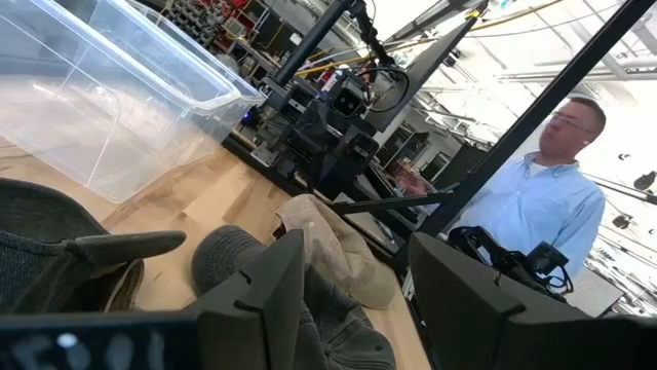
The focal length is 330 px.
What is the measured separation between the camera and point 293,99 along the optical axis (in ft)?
1.890

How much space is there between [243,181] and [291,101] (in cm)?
16.1

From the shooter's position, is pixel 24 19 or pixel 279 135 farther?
pixel 279 135

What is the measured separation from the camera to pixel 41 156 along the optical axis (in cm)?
30.0

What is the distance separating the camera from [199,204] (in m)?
0.418

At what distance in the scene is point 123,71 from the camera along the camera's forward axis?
272 mm

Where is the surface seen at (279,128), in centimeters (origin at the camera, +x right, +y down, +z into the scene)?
(-9.5, -11.0, 61.5)

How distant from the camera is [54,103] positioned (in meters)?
0.281

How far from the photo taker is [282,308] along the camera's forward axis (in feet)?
0.237

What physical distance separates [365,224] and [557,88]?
0.471 metres

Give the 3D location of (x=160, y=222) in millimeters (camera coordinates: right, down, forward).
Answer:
(-177, 35, 344)

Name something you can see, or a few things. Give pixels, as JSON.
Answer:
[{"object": "light blue shirt", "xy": [550, 200]}]

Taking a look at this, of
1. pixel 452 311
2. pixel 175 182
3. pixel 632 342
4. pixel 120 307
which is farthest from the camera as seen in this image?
pixel 175 182

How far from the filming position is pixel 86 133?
0.291 m

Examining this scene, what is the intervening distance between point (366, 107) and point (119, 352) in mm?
613

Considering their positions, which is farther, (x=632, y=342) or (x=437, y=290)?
(x=437, y=290)

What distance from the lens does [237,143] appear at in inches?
24.56
